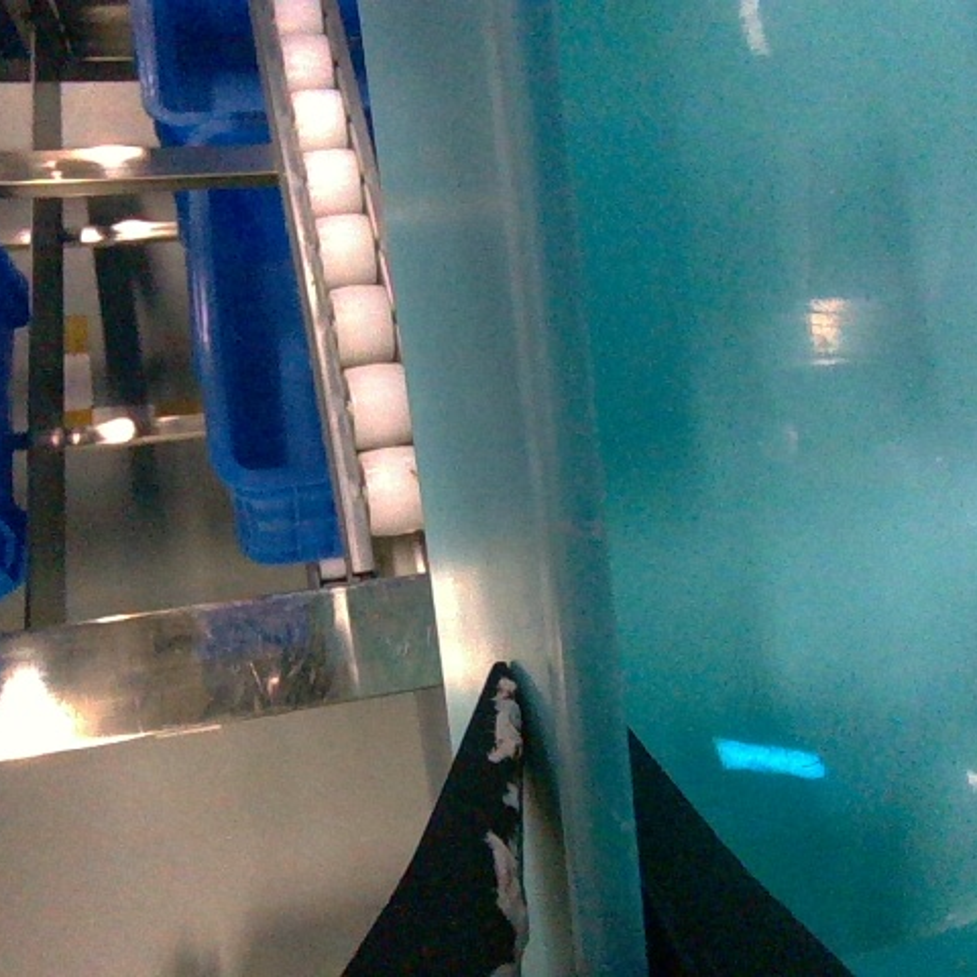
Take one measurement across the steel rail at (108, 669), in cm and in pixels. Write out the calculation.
Actual span ≈ 3.4 cm
Edges: (101, 622), (118, 734)
Span in pixels = √((118 − 101)² + (734 − 622)²) = 113 px
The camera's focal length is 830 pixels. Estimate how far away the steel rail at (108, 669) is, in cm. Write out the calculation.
Distance from the camera = focal length × actual span / span in pixels = 830 × 3.4 / 113 = 25.0 cm
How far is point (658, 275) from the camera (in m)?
0.171
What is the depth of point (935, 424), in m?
0.185
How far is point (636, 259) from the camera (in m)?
0.170
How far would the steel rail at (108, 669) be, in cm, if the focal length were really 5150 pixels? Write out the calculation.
Distance from the camera = focal length × actual span / span in pixels = 5150 × 3.4 / 113 = 155.0 cm
